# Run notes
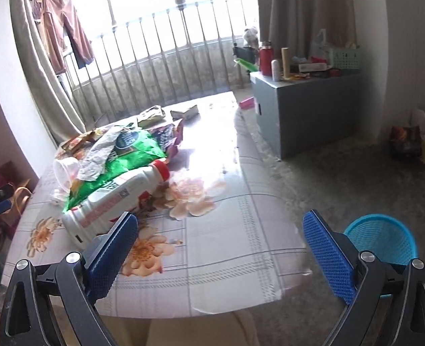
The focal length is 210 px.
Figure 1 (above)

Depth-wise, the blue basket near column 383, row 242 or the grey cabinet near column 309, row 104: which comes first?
The blue basket.
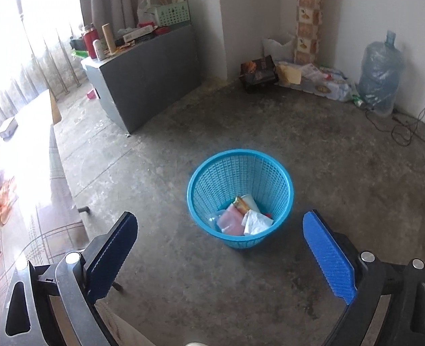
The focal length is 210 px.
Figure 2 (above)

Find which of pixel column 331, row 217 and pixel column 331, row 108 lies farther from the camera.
Pixel column 331, row 108.
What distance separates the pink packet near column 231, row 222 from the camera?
58.0 cm.
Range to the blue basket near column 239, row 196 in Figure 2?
65.8 cm.
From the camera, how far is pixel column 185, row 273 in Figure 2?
56.1 cm.
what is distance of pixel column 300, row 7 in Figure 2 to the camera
78.9 cm.
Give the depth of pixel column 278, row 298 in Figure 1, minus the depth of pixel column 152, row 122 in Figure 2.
-83.6 cm.
